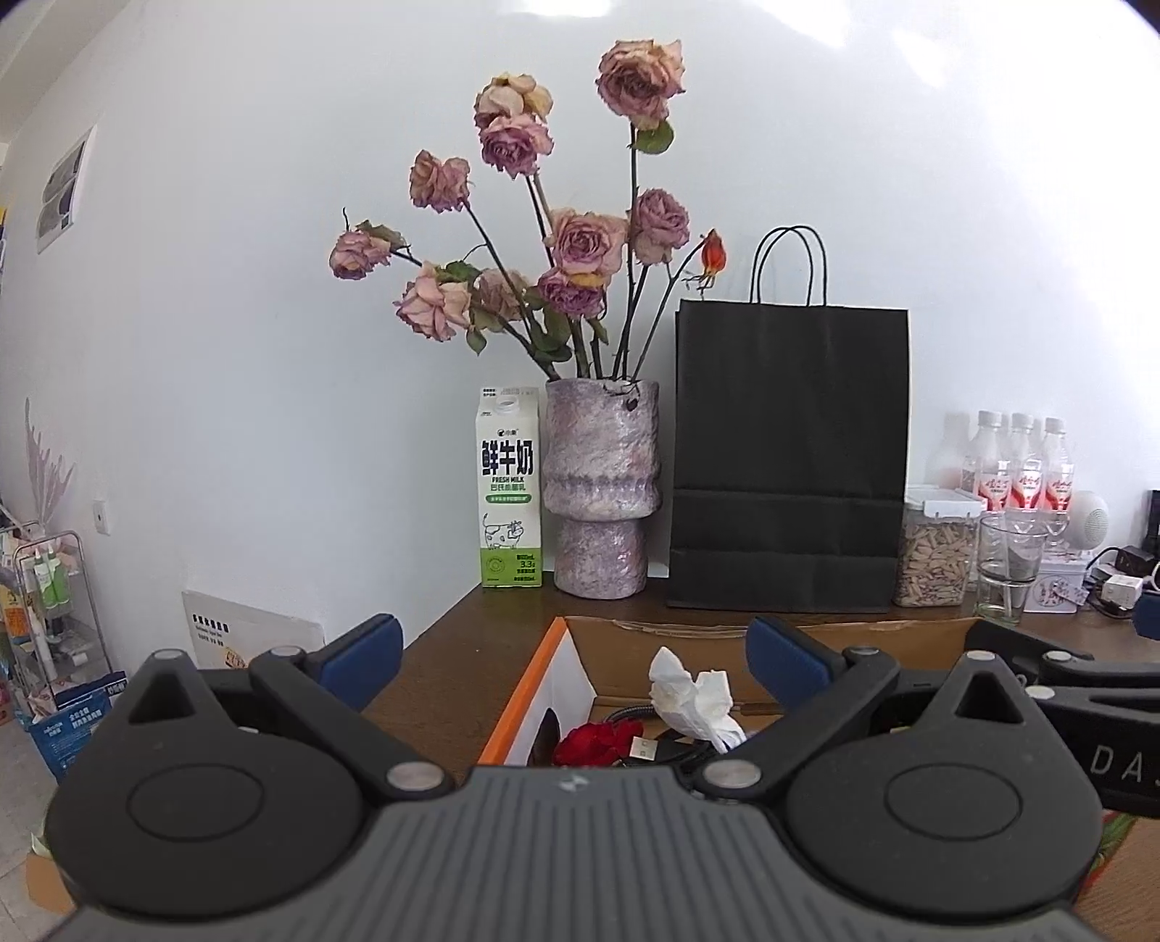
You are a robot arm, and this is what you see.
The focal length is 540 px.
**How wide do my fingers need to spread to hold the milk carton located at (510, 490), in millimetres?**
70 millimetres

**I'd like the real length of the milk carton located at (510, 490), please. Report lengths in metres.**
0.233 metres

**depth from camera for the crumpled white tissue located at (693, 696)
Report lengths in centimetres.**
23.3 centimetres

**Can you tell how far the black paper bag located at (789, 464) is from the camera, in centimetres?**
52.6 centimetres

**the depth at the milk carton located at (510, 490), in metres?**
0.611 metres

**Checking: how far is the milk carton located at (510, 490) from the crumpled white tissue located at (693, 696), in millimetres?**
410 millimetres

